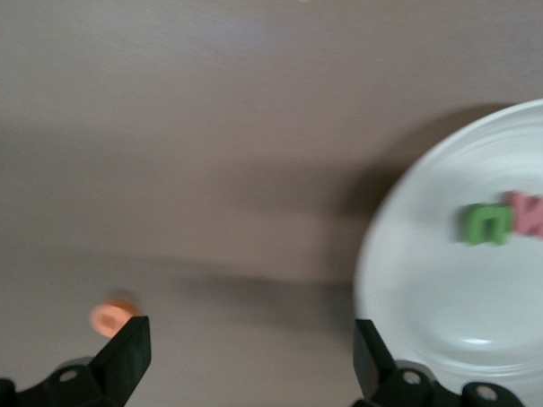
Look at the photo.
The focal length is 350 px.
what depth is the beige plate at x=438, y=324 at about 0.219 m
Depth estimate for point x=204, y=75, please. about 0.190 m
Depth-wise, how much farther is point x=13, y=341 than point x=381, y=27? about 0.066 m
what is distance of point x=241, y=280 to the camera about 0.224 m
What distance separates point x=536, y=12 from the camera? about 0.173 m
